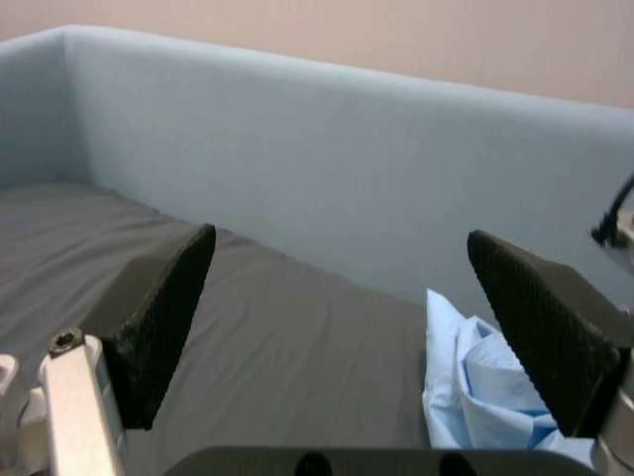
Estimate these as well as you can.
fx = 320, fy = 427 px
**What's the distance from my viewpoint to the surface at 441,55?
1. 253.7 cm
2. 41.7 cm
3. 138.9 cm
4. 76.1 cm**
4

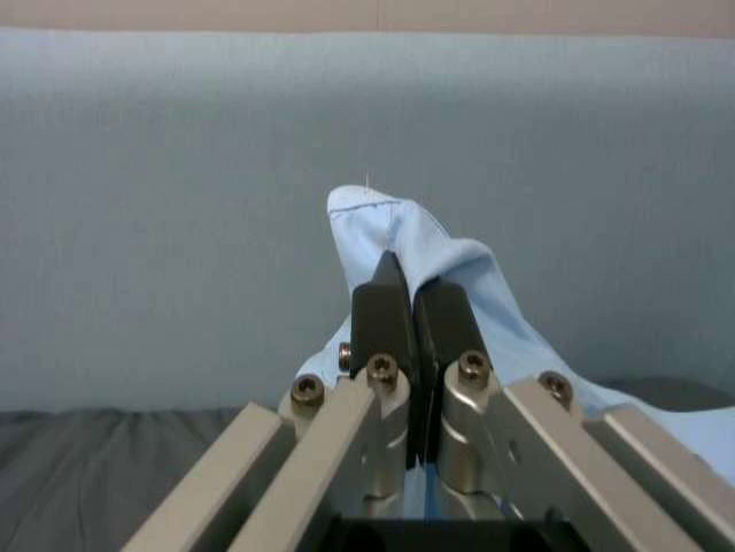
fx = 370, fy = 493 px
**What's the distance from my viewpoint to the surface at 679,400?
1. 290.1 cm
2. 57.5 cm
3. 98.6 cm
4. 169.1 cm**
2

